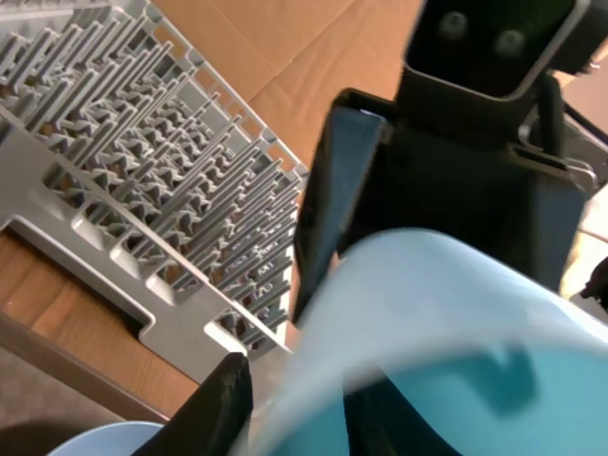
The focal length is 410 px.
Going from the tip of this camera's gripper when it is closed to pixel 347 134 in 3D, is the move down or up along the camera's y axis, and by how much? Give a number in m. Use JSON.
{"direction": "up", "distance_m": 0.067}

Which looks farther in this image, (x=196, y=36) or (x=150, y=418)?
(x=196, y=36)

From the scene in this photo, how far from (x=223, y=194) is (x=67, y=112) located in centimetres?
24.3

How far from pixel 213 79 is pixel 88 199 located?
481mm

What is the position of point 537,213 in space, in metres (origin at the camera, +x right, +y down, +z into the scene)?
(0.082, -0.005, 0.144)

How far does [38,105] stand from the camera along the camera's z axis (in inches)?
16.55

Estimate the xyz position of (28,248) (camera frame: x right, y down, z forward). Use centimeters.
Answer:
(-24.4, 1.9, 35.9)

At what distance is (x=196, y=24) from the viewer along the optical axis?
754 mm

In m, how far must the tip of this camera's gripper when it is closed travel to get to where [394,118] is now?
0.110

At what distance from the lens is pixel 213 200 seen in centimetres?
61.9

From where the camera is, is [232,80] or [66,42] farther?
[232,80]

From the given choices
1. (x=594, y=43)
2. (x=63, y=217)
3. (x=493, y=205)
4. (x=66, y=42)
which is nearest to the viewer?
(x=594, y=43)

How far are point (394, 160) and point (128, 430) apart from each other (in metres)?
0.259

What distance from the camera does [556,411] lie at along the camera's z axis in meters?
0.093

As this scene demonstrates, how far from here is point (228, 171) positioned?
2.240 feet

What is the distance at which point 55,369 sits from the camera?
31.3cm

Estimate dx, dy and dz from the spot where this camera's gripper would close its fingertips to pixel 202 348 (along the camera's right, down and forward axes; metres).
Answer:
(-0.097, 0.084, 0.303)

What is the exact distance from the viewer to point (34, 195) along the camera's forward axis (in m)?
0.323

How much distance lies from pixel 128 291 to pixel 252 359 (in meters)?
0.136

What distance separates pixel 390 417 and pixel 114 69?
575 millimetres

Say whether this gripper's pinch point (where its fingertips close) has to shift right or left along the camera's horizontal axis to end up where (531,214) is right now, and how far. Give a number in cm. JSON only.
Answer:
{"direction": "right", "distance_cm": 8.3}

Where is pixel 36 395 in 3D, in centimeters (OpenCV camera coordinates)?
(-19.4, 12.1, 29.2)

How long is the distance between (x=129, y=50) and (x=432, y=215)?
25.02 inches

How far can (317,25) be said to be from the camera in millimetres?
762

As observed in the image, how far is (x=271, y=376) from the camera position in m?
0.416

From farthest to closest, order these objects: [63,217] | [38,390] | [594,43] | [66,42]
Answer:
[66,42], [63,217], [38,390], [594,43]

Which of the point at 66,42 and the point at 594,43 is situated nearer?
the point at 594,43
